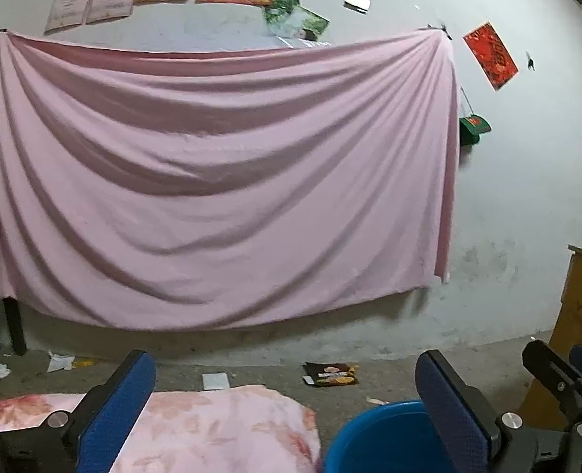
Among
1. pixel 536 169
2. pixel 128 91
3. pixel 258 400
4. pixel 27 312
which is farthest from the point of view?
pixel 536 169

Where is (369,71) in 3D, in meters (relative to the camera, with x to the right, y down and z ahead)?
(0.287, -0.609, 1.007)

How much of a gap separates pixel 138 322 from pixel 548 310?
233.2 centimetres

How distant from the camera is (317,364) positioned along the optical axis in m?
1.218

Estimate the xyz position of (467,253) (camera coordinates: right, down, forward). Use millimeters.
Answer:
(816, 62, 1276)

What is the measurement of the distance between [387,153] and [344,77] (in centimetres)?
30.8

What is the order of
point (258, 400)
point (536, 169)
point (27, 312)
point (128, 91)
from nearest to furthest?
point (258, 400) < point (128, 91) < point (27, 312) < point (536, 169)

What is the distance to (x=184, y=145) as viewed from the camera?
3.029 feet

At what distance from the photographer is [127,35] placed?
2.746ft

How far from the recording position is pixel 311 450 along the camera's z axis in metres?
0.303

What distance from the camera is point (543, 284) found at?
1.457 meters

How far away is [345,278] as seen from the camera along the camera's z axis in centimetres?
107.8

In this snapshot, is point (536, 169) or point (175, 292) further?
point (536, 169)

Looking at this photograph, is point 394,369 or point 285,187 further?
point 394,369

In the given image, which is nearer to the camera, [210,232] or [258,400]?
[258,400]

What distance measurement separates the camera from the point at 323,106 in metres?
0.998

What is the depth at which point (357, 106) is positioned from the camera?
39.97 inches

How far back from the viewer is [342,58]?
0.983 meters

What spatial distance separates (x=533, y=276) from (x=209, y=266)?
5.731ft

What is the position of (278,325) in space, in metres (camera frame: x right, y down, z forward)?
(-0.048, 0.338, 1.154)

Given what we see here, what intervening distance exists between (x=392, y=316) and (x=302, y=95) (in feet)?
3.098

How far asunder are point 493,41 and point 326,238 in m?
1.411

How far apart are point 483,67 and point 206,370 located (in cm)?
184.8
